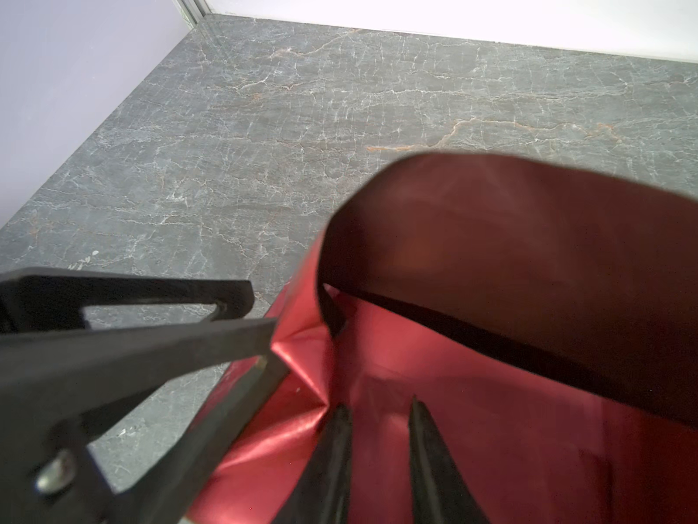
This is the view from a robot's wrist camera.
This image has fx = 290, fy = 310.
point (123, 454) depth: 25.7 centimeters
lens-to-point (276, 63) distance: 42.6 centimeters
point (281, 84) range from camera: 40.4 centimeters
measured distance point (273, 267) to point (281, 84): 25.7 centimeters
